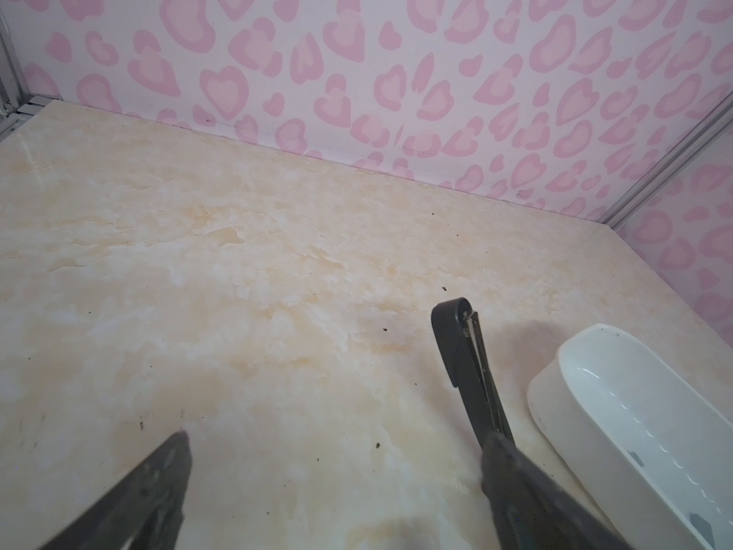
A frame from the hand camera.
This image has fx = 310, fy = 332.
> lateral delta fingertips to the white tray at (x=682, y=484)
1: left by 36 centimetres
2: right by 36 centimetres
2
> In the hand cam, gripper up or down to aim squarely at the white tray?
1: down
2: up
1
